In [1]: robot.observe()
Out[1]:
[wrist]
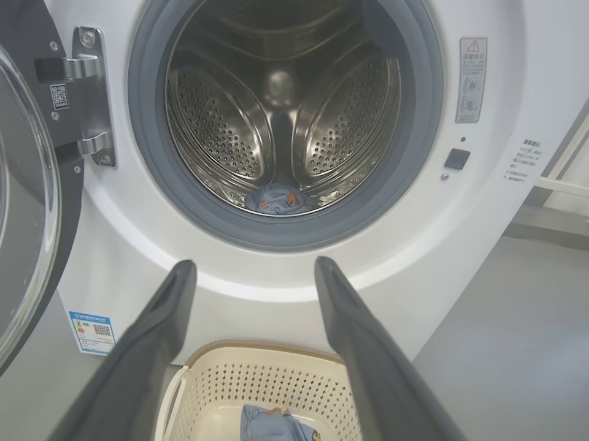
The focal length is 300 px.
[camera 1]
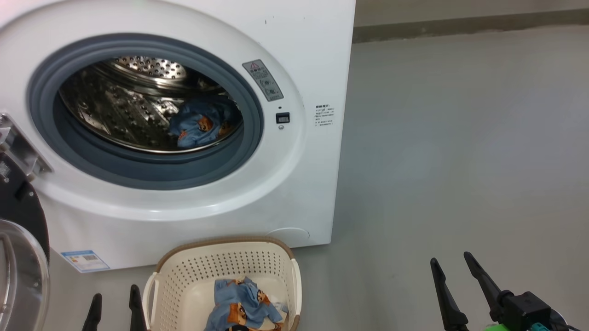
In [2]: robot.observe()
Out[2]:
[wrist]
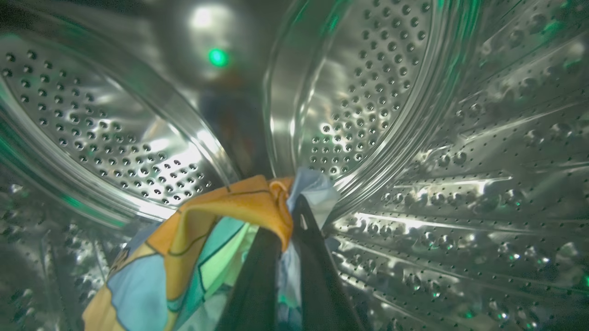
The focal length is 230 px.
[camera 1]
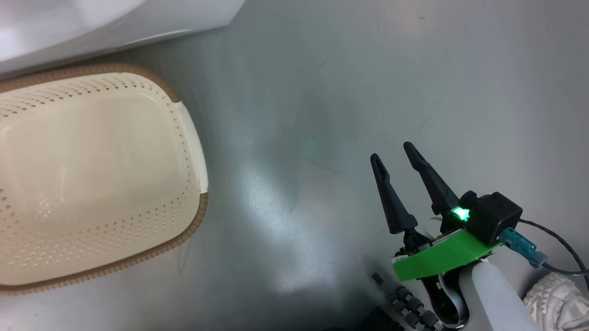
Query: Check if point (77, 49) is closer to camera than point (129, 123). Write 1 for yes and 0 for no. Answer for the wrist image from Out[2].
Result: 1
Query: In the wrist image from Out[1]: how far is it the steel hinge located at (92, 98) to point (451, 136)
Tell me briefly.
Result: Roughly 15.1 inches.
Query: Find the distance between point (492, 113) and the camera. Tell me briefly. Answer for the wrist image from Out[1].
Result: 13.1 inches, roughly.
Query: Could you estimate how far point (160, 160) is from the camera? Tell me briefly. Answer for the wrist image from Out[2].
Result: Estimated at 11.3 inches.
